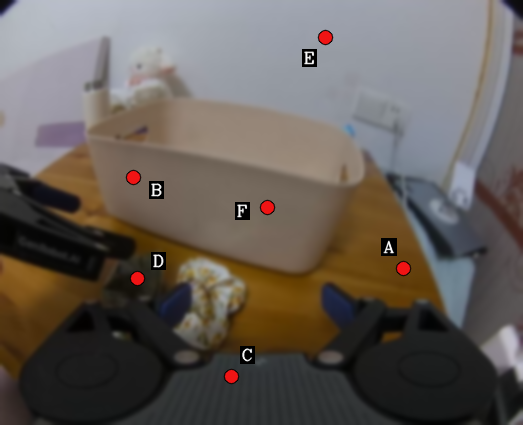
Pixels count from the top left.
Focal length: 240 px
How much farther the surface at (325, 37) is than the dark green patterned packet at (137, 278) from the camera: 29.0 centimeters.
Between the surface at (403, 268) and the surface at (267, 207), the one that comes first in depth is the surface at (267, 207).
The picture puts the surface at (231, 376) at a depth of 5.1 centimeters.
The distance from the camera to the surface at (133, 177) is 21.1 centimeters.
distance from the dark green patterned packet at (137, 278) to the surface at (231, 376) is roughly 17.9 centimeters
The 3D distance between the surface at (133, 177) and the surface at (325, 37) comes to 61.8 centimeters.
